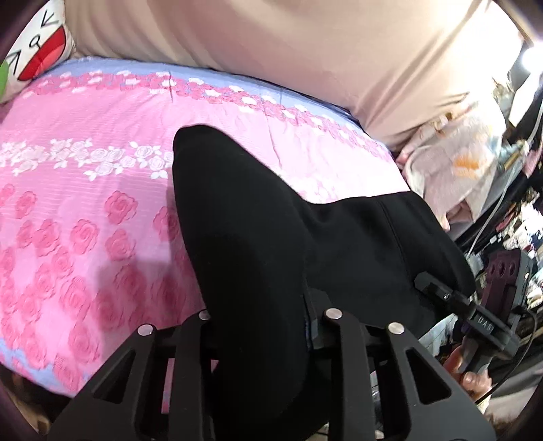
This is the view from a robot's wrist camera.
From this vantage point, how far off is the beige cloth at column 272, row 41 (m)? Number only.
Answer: 0.342
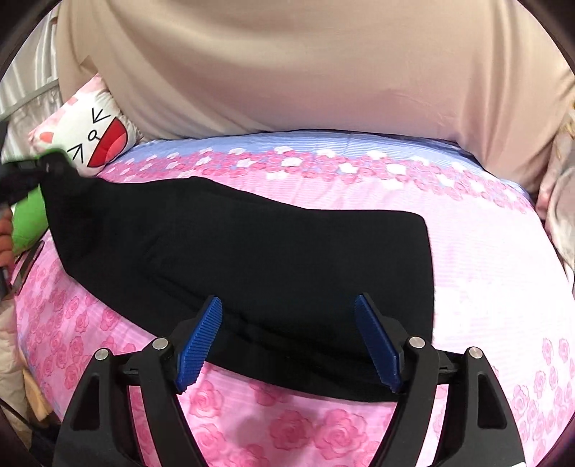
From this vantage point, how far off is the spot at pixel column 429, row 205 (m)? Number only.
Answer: 0.280
